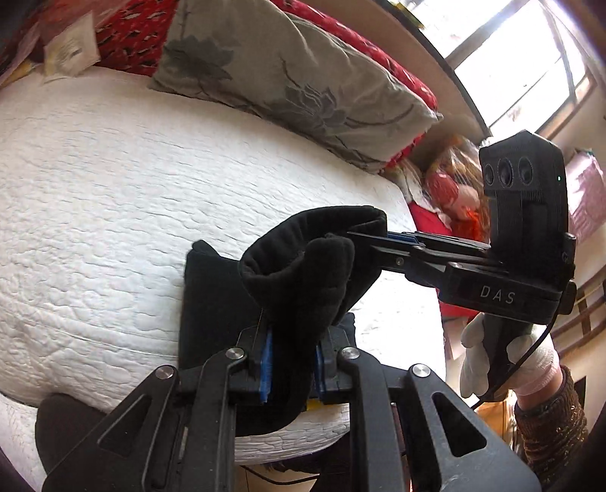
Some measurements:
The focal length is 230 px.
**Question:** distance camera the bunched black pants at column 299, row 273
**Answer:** About 9.0 cm.

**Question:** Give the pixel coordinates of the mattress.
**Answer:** column 95, row 189

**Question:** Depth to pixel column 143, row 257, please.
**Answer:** About 19.6 cm.

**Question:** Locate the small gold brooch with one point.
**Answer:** Not in view.

